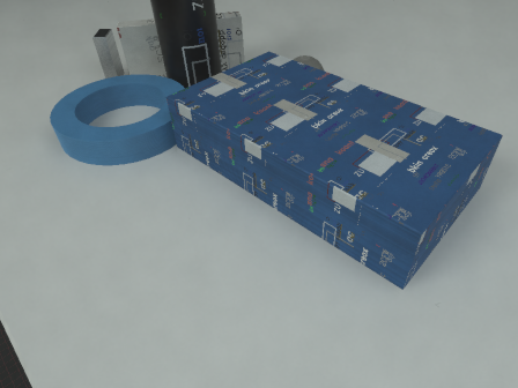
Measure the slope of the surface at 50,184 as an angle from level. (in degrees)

0

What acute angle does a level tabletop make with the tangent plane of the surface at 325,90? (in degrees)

0

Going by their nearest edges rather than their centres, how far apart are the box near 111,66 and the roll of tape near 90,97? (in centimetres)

3.5

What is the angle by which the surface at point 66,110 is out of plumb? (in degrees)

90

